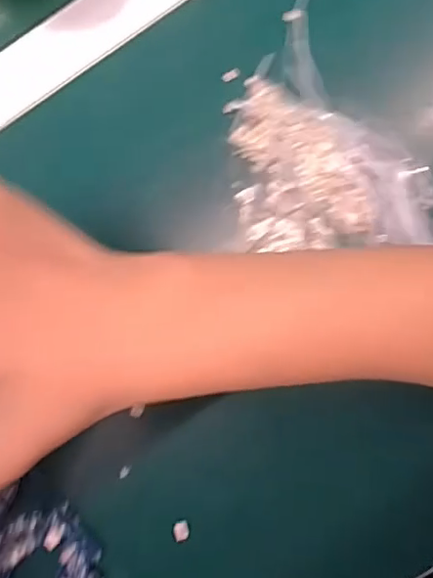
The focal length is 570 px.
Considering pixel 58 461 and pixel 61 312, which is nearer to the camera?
pixel 61 312

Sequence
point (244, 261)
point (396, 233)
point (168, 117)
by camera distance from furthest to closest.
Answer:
point (168, 117), point (396, 233), point (244, 261)

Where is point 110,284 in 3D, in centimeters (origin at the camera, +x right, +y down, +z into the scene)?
(-3.4, -0.2, 18.2)

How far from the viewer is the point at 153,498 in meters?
0.329

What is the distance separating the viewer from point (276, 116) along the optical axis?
32.2cm

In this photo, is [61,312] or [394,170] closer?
[61,312]

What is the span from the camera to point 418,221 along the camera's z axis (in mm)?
307

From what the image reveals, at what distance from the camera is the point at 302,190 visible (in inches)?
12.56

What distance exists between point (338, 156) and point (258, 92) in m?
0.060

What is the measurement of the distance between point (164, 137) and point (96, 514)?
0.737ft

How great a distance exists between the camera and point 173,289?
0.610 ft

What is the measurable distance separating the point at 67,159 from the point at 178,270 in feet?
0.591

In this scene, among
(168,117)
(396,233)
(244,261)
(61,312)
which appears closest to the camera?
(61,312)

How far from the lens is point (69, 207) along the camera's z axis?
1.111 ft

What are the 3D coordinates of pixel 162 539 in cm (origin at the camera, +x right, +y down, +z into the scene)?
(-3.0, 14.3, 33.1)

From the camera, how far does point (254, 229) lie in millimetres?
325

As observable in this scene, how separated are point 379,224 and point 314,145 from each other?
0.058m

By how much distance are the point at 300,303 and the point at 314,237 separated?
0.123 metres

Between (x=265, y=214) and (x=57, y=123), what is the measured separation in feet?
0.444

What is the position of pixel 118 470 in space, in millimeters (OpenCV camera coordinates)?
(-55, 103, 329)

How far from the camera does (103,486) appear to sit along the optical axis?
0.331 metres

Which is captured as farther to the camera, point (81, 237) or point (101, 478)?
point (101, 478)

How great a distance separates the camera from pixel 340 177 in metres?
0.314
